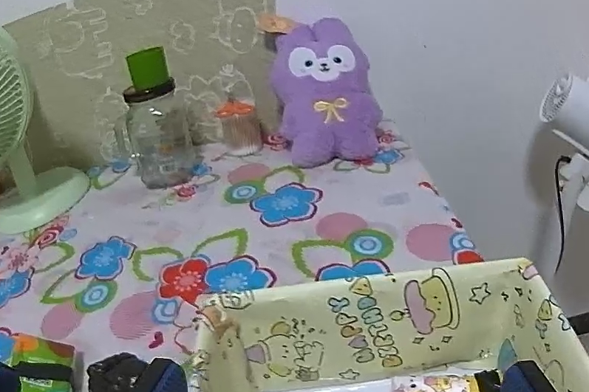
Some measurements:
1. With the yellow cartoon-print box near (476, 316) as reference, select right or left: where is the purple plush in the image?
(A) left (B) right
(A) left
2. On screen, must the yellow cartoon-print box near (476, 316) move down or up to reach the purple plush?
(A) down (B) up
(B) up
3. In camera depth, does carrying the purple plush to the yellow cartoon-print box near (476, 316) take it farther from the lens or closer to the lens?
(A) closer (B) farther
(A) closer
